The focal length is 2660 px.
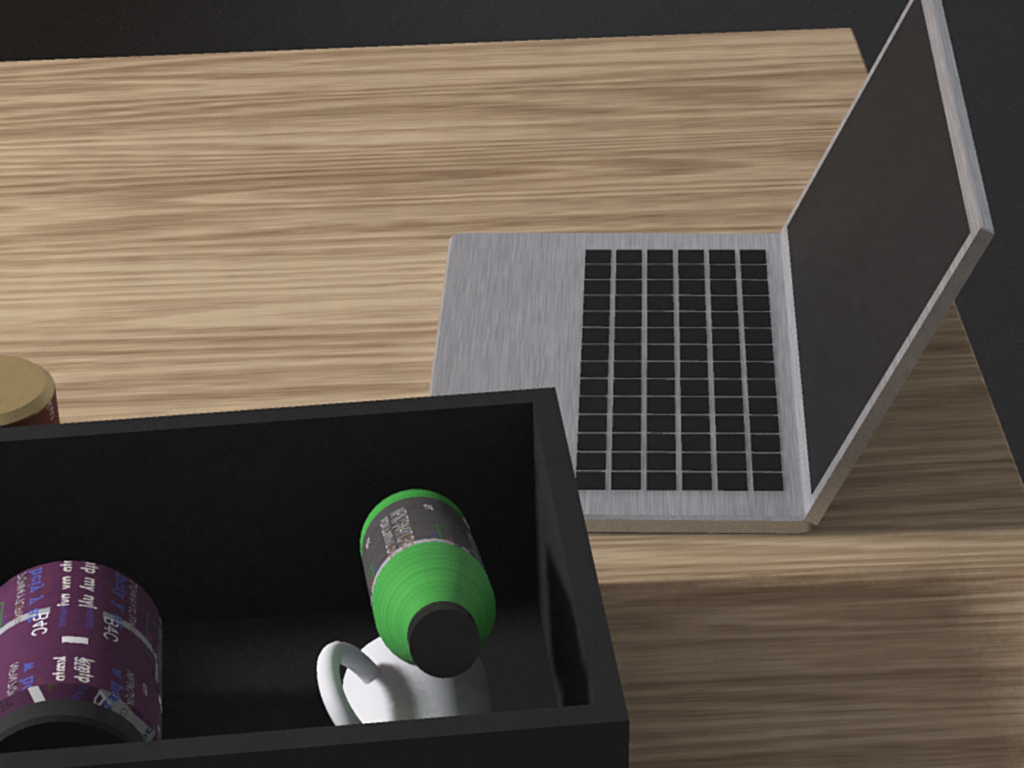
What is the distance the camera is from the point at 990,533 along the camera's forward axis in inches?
55.21

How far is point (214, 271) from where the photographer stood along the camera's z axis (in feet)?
5.446

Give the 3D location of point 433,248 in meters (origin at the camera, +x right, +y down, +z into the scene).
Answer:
(-0.050, -0.085, 1.679)

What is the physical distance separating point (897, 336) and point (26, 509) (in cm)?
44.7

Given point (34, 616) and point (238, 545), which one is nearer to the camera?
point (34, 616)

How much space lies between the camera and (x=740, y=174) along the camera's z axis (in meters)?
1.755

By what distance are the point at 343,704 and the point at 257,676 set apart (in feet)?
0.538

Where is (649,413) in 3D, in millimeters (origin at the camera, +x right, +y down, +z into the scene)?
(77, 16, 1487)

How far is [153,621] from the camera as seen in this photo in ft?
4.109

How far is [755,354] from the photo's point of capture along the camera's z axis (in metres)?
1.536

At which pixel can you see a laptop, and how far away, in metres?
(739, 323), 1.568 metres

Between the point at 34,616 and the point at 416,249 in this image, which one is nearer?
the point at 34,616

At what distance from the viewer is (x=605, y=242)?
1656 mm

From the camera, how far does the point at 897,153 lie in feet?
4.860

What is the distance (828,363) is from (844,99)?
435mm

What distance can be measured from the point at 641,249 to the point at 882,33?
83.86 inches

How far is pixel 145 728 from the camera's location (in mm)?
1184
